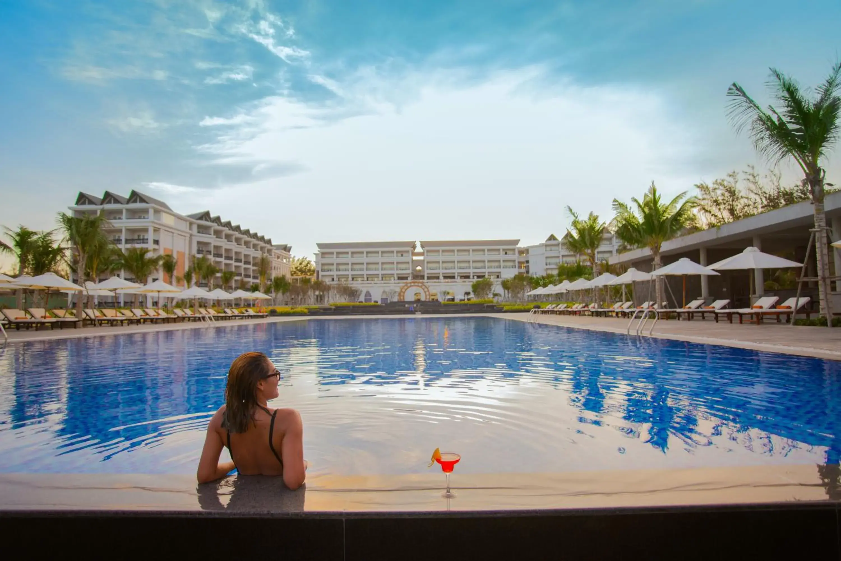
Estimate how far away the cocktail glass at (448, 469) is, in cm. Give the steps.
Endpoints: (451, 452), (444, 497)
True span ≈ 21.5 cm
Span in pixels = √((451 − 444)² + (497 − 452)²) = 46 px
Focal length ≈ 520 px
Depth = focal length × true span ÷ span in pixels = 520 × 21.5 ÷ 46 = 243.0 cm
